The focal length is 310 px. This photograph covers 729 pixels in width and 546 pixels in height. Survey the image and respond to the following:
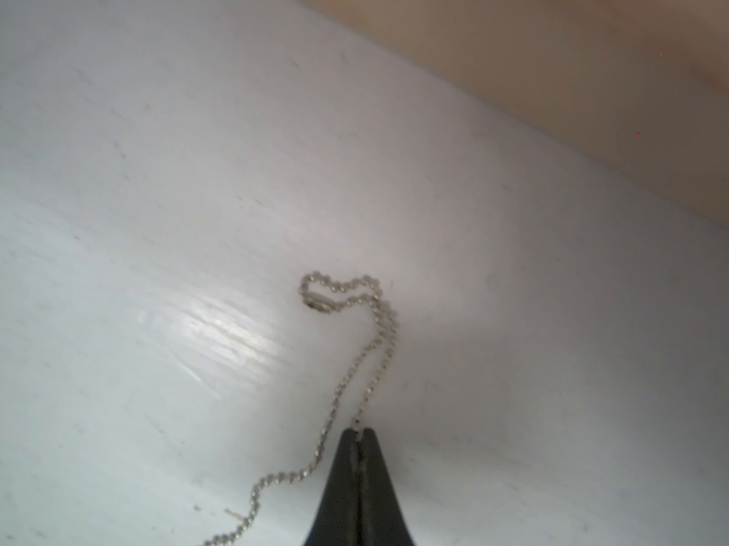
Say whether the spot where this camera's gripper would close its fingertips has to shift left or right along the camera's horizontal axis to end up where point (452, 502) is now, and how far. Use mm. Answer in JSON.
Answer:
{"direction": "right", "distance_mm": 32}

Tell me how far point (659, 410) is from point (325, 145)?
12.7 cm

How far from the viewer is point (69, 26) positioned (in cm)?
7.3

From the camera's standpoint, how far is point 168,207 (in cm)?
8.2

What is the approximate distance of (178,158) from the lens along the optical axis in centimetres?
8.0

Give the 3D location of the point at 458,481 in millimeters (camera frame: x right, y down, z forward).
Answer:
(30, 63, 101)

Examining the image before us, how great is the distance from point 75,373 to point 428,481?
0.114m

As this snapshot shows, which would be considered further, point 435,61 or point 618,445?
point 618,445

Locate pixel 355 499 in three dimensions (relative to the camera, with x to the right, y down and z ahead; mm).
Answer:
(-2, 47, 68)

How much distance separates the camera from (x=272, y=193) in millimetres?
83

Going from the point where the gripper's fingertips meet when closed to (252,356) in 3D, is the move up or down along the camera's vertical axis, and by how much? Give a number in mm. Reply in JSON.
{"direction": "up", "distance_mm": 27}

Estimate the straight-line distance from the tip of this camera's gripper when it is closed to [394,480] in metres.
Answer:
0.019

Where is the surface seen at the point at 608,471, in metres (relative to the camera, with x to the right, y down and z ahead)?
(0.079, 0.060, 0.103)

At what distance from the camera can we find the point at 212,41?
76mm

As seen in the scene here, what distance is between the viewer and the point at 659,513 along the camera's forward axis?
10.7 cm

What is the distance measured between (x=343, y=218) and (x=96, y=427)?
0.097 meters

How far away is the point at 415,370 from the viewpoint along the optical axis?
94mm

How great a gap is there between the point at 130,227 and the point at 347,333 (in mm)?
67

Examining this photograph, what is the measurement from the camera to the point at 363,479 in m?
0.073

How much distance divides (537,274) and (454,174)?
0.037 m

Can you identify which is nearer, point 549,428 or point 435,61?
point 435,61

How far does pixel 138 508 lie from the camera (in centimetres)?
9.8

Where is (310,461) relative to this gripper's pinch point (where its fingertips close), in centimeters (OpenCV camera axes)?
(-1.4, 0.6, 0.2)

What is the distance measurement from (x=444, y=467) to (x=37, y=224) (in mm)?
137
